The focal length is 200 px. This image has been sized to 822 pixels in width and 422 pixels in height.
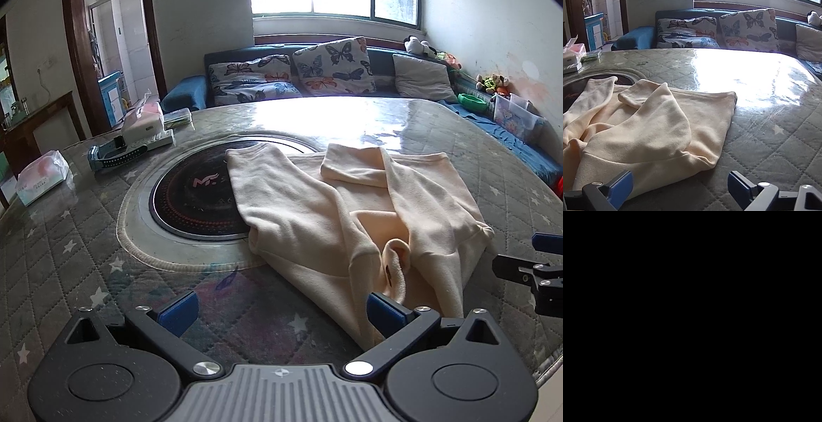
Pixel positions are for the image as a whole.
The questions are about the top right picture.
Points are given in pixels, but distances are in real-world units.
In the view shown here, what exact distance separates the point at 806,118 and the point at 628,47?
4.772 ft

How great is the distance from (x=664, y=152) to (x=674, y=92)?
177 millimetres

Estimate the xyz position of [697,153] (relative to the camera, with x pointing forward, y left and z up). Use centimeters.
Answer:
(24.1, -0.7, -6.0)

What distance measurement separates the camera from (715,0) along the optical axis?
255.6cm

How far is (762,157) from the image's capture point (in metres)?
0.247

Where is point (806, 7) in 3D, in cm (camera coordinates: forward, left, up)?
(244.3, -182.9, 159.9)

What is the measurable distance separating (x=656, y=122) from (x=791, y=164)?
0.194 meters

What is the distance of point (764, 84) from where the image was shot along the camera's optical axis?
44.5 centimetres

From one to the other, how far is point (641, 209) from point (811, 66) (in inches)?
77.48

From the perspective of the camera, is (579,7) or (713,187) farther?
(579,7)

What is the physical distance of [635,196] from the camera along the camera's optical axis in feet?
0.616

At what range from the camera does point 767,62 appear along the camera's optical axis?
23.15 inches

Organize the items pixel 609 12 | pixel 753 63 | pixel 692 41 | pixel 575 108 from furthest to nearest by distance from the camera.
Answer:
pixel 609 12, pixel 692 41, pixel 753 63, pixel 575 108

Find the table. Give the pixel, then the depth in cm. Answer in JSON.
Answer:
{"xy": [799, 155], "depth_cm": 24.8}

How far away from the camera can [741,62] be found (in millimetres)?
569

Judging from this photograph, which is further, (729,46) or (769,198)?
(729,46)

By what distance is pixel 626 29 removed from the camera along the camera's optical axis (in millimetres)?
2232

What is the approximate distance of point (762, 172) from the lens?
0.224 meters
